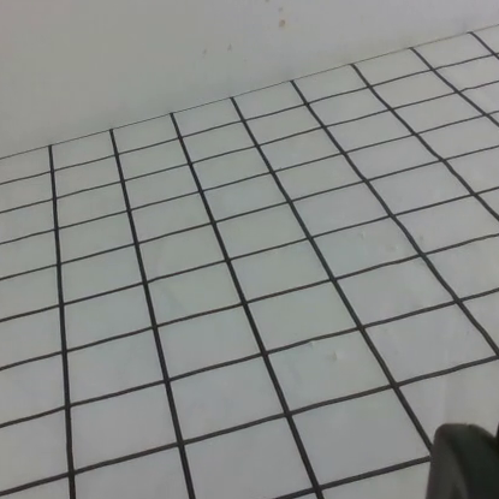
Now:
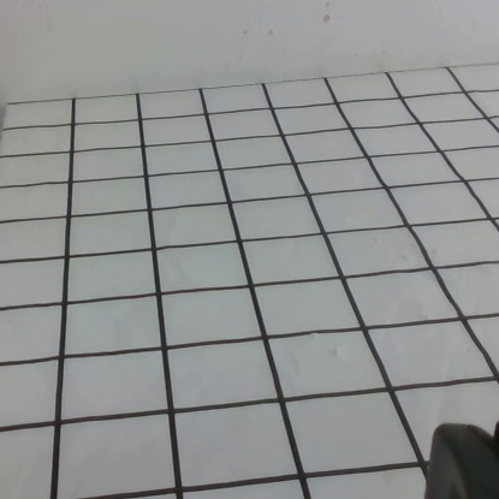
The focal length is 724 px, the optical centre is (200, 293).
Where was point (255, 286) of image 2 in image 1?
[248, 303]
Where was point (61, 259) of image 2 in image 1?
[56, 307]
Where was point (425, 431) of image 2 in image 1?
[432, 425]
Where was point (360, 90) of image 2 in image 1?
[328, 87]
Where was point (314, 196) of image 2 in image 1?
[296, 202]
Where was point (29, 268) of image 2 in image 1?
[26, 322]
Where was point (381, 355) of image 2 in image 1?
[381, 352]
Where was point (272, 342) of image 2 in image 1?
[271, 356]
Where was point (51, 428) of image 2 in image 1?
[65, 480]
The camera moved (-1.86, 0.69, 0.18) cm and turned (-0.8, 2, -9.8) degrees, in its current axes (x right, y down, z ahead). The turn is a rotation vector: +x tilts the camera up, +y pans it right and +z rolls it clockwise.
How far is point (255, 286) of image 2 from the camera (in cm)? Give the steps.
Same point in image 1: (248, 303)
Lens distortion: small
With the camera's turn undone = (248, 303) rotated by (0.8, -2, 9.8) degrees = (221, 299)
Disparity in x = 221 − 255 = -34 px
Pixels from centre = 221 − 200 = 21 px
Depth = (focal length × move right − pixels from centre × move ahead) ÷ disparity = (724 × (-1.86) − 21 × 0.18) ÷ (-34) = (-1346.64 − 3.78) ÷ (-34) = -1350.42 ÷ (-34) = 39.7 cm
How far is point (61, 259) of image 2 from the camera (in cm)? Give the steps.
Same point in image 1: (56, 307)
Lens distortion: small
With the camera's turn undone = (56, 307) rotated by (0.8, -2, 9.8) degrees = (30, 270)
Disparity in x = 30 − 61 = -31 px
Pixels from centre = 30 − 200 = -170 px
Depth = (focal length × move right − pixels from centre × move ahead) ÷ disparity = (724 × (-1.86) − (-170) × 0.18) ÷ (-31) = (-1346.64 − (-30.6)) ÷ (-31) = -1316.04 ÷ (-31) = 42.5 cm
